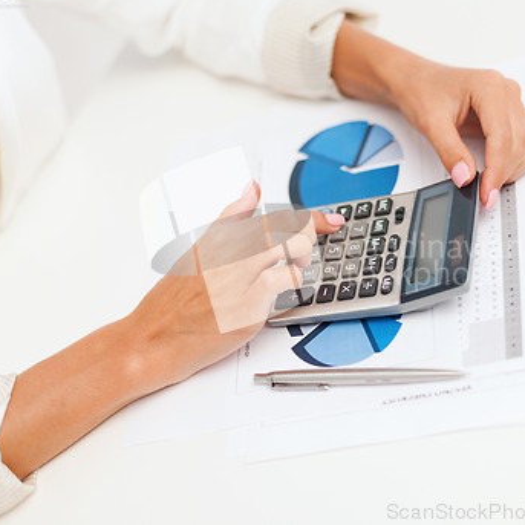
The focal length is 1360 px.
distance from the calculator at (388, 257) to the silver pen at (351, 377) (cm)? 9.0 centimeters.
Estimate how far the spot at (172, 248) lies from the spot at (297, 294) in the physical scene. In cm, please. 13.1 centimeters.
What's the camera-distance offset of the spot at (6, 274) beyond the silver pen at (351, 377) (cm)? 16.4 centimeters.
Estimate the real-world distance between the spot at (6, 274) and the spot at (348, 294). In cm, please. 28.2 centimeters.
How far does the camera sit from the calculator (cm)? 89.0 centimeters.
How far away does the spot at (348, 294) sit from the point where this was shot (cm)? 88.0 centimeters.
